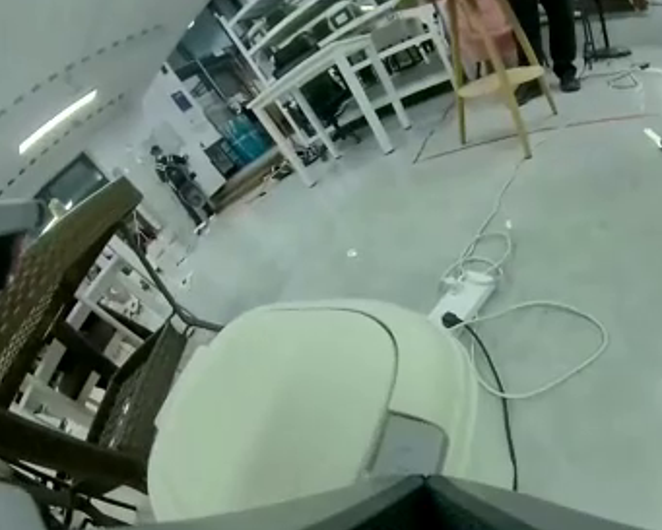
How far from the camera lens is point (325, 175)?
8.202 feet

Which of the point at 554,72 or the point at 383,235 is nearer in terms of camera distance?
the point at 383,235

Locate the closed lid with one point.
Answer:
(297,406)

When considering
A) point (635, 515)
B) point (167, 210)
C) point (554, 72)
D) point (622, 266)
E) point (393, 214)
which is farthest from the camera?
point (167, 210)

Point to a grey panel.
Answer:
(410, 449)

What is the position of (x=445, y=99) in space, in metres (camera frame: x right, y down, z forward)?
(0.935, -1.552, 2.466)

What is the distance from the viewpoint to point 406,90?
283.2cm

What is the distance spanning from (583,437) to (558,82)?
2.251 meters

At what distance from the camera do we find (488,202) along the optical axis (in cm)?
90.0

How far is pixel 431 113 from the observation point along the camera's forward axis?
89.37 inches

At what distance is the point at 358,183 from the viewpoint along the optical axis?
183.9 centimetres

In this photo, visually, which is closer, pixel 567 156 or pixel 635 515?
pixel 635 515

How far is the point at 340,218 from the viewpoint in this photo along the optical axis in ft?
5.070

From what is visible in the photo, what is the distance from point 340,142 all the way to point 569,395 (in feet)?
10.824

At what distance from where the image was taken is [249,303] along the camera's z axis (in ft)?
4.807

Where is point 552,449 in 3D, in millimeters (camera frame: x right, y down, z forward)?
(332, 280, 303)

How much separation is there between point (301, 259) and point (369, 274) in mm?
545

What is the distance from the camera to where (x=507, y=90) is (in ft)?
2.965

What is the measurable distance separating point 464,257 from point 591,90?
1523 millimetres
